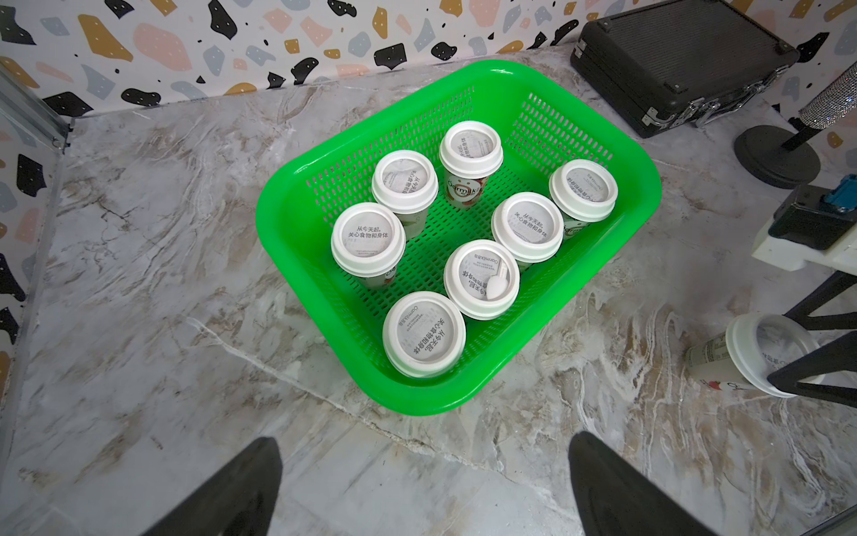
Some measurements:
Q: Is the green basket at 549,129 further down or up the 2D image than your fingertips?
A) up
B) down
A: A) up
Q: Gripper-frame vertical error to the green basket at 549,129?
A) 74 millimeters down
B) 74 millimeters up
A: B) 74 millimeters up
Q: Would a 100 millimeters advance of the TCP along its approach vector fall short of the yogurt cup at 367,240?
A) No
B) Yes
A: B) Yes
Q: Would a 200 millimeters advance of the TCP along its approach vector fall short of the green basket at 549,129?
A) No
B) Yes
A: B) Yes
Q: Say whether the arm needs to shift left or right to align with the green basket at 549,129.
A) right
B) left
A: A) right
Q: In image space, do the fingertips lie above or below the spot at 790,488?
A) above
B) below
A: A) above
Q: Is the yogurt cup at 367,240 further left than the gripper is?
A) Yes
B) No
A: A) Yes
